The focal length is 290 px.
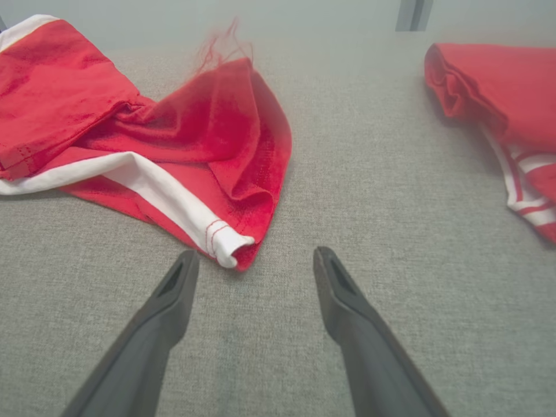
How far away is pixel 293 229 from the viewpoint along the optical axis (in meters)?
0.159

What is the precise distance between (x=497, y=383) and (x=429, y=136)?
5.95 inches

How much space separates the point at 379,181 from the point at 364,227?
0.119 feet

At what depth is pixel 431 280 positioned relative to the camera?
142 mm

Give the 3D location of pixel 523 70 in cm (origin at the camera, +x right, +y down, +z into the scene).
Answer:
(16.6, -9.3, 20.8)

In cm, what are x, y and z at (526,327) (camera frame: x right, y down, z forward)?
(11.0, 5.3, 12.9)

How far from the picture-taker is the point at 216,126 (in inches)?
6.57

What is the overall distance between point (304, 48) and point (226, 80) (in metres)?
0.225

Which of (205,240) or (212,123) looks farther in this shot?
(212,123)

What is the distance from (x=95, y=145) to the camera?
19.3 centimetres

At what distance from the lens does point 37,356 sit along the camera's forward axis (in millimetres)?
125

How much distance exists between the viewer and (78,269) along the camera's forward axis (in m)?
0.149

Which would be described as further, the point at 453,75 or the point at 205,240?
the point at 453,75

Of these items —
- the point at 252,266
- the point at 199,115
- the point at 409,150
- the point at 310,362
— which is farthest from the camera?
the point at 409,150

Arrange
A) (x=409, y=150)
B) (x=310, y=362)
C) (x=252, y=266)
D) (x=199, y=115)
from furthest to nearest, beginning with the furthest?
(x=409, y=150)
(x=199, y=115)
(x=252, y=266)
(x=310, y=362)

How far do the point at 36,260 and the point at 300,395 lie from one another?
0.164 meters

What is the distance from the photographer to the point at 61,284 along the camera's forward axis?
0.472ft

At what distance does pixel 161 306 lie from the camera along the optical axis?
0.243 feet

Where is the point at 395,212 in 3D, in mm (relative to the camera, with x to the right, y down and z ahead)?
(65, 3, 166)

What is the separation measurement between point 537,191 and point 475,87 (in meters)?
0.075

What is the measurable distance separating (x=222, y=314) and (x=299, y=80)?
22.1cm

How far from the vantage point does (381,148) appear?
199 millimetres
